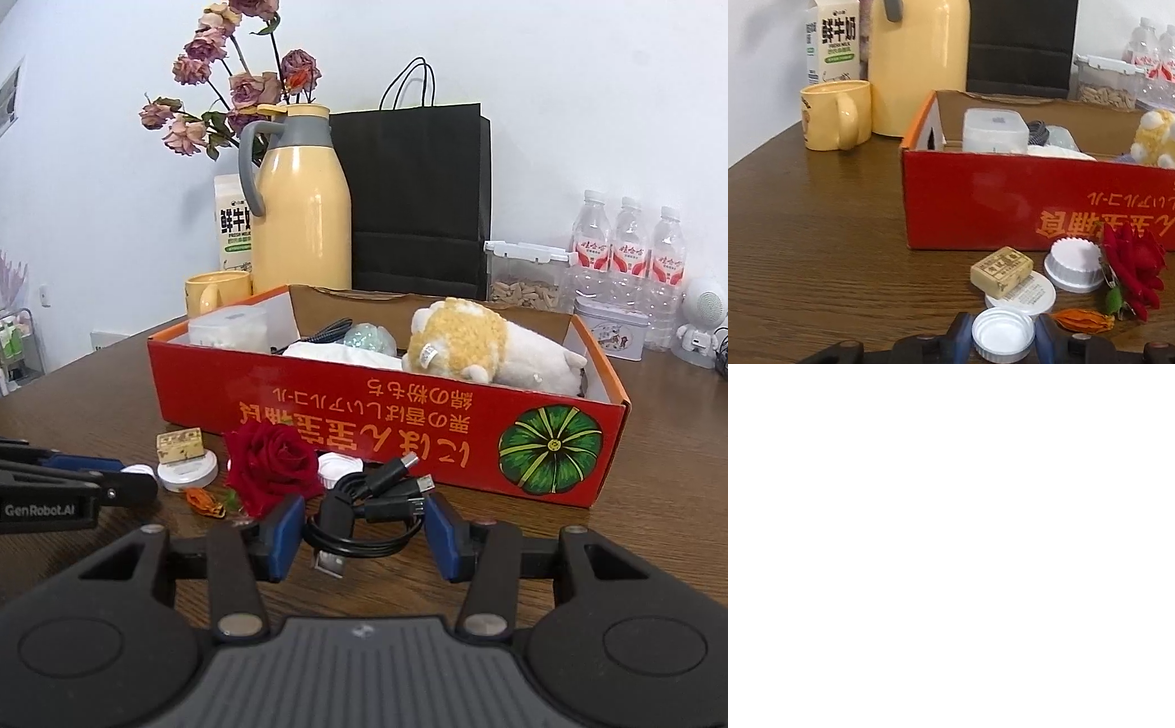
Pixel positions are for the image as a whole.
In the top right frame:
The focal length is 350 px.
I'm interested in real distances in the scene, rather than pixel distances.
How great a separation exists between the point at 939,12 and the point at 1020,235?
322 millimetres

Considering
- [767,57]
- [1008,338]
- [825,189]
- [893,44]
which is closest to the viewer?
[1008,338]

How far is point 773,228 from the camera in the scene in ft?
0.88

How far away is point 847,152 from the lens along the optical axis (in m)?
0.43

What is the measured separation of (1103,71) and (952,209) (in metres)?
0.43

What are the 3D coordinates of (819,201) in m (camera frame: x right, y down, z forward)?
(-0.124, 0.015, 0.312)

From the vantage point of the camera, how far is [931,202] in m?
0.22

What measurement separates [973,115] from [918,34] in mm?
233

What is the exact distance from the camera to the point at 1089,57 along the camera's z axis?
1.693 ft

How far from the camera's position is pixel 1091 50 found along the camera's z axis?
2.072 ft

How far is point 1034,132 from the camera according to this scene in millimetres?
318

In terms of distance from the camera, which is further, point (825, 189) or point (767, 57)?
point (767, 57)

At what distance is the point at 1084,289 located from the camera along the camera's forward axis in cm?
19.7

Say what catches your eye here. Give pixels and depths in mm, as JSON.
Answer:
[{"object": "orange dried bud", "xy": [1084, 321], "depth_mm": 164}, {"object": "brown table", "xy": [771, 278], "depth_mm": 212}, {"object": "small white cap", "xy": [1003, 337], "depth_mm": 140}, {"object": "red box", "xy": [1054, 207], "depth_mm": 218}, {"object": "tan wrapped block", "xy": [1001, 270], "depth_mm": 186}]

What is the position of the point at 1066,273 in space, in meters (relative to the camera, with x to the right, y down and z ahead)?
(0.069, 0.054, 0.199)

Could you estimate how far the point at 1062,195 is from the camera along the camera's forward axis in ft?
0.70

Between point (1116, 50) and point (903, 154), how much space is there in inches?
23.66

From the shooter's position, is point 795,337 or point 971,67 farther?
point 971,67
